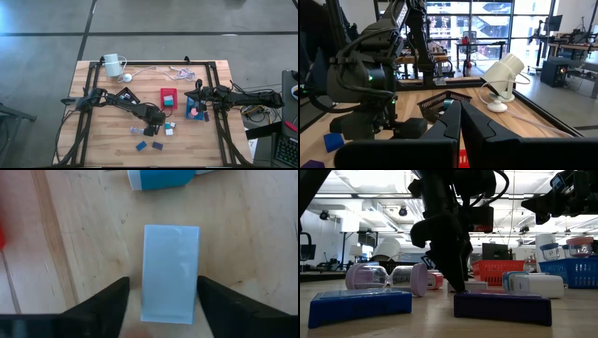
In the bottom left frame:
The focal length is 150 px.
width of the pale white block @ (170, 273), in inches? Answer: It's about 1.2 inches across.
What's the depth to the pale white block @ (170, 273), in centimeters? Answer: The camera is 8.4 centimeters from the pale white block @ (170, 273).
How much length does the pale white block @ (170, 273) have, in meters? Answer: About 0.055 meters, I think.
